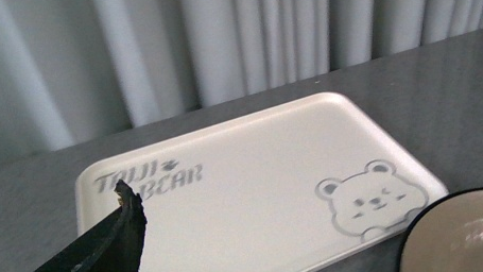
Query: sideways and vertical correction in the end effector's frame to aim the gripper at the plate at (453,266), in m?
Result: 0.143 m to the right, then 0.219 m down
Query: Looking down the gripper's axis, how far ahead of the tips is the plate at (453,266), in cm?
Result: 17.9 cm
